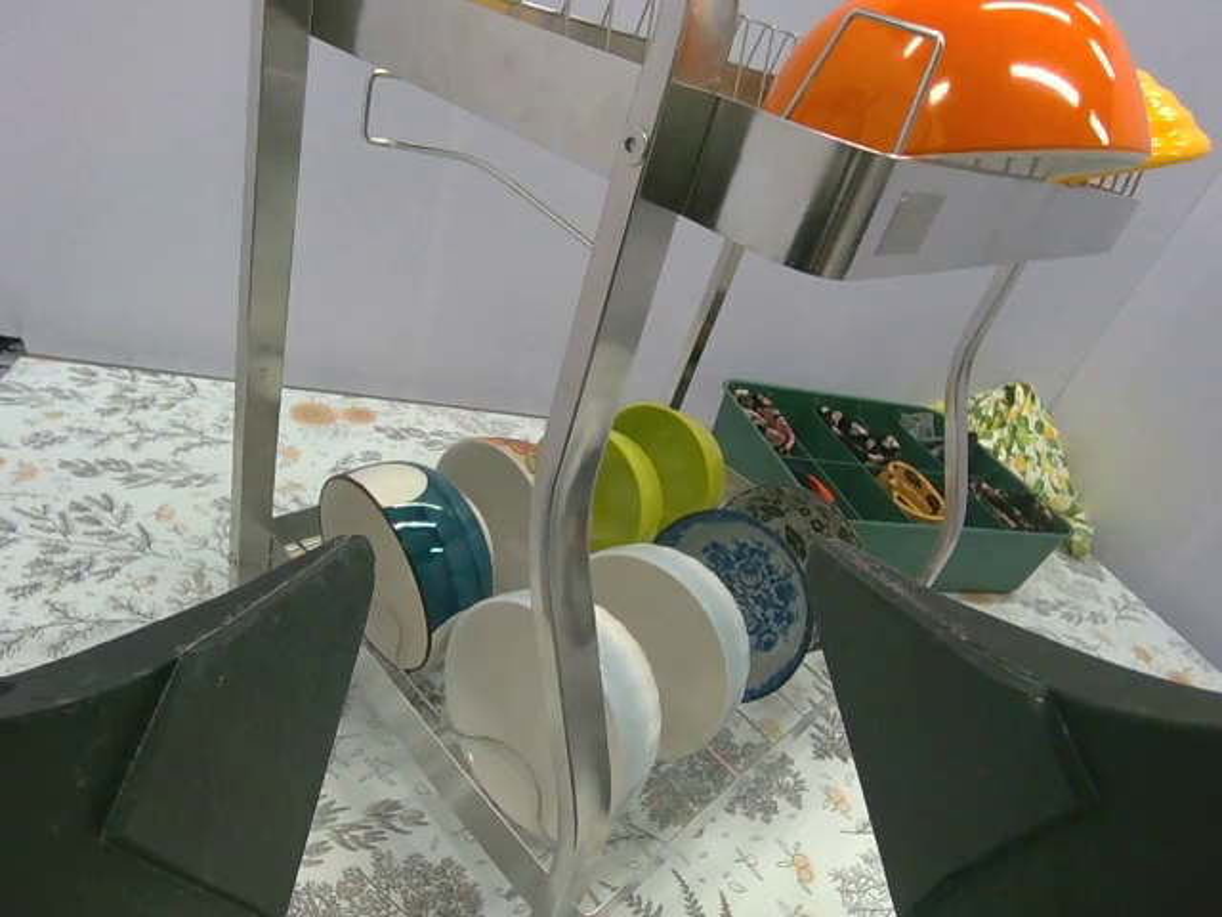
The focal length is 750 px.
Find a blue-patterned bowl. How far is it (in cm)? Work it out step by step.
Pixel: (755, 583)
Edges: (705, 510), (795, 670)
Span in the image = sqrt((795 - 705)**2 + (670 - 510)**2) = 184 px
Actual span ~ 10.8 cm
Distance = focal length * actual span / span in the image = 750 * 10.8 / 184 = 44.0 cm
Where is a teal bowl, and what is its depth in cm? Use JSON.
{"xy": [436, 551], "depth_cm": 36.8}
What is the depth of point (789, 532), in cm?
50.6
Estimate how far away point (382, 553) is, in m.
0.38
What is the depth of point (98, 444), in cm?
56.2
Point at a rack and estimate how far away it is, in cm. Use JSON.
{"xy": [571, 478], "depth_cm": 22.5}
